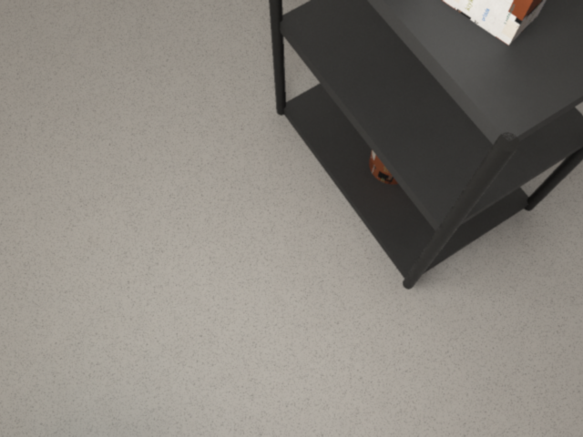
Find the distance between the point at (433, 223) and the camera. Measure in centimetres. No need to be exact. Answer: The depth is 61 cm.
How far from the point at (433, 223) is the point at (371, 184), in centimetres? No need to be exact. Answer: Estimated: 23 cm.
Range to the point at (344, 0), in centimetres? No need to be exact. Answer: The point at (344, 0) sits about 70 cm away.
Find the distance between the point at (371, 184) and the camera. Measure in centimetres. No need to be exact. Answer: That's 82 cm.
